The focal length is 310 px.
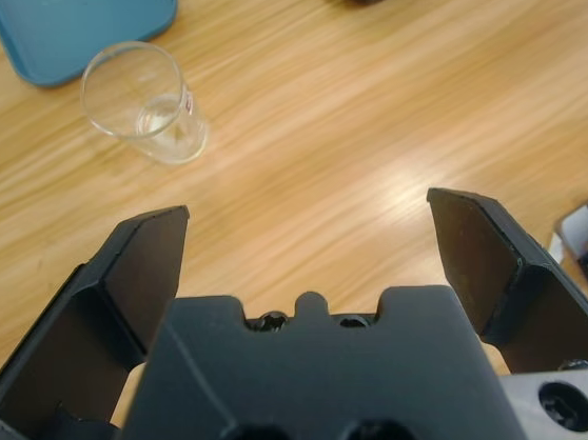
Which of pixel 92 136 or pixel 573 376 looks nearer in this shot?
pixel 573 376

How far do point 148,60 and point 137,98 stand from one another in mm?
59

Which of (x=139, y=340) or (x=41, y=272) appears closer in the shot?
(x=139, y=340)

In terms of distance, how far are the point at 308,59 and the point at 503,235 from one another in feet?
0.95

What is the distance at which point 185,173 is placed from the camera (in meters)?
0.31

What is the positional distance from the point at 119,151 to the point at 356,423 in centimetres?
33.5

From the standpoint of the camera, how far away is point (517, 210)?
0.30 m

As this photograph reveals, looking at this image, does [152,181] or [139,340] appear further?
[152,181]

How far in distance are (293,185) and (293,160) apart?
0.082 feet

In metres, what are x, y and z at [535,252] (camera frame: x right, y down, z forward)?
(0.059, 0.008, 0.073)

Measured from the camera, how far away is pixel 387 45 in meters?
0.32

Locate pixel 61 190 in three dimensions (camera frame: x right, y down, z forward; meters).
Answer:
(-0.220, -0.028, 0.310)

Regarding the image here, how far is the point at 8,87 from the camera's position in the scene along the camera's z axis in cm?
31.5

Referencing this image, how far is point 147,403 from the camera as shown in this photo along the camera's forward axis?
0.145 ft

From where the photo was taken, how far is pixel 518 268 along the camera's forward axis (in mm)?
72

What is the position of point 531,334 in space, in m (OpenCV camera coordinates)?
(0.060, 0.029, 0.075)

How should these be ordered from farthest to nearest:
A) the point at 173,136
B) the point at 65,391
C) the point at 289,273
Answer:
1. the point at 289,273
2. the point at 173,136
3. the point at 65,391

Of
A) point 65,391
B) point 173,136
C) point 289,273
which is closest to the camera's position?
point 65,391

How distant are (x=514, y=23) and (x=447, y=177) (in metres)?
0.18

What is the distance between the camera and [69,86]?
315mm

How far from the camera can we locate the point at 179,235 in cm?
11.7

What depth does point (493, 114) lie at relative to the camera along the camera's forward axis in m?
0.31
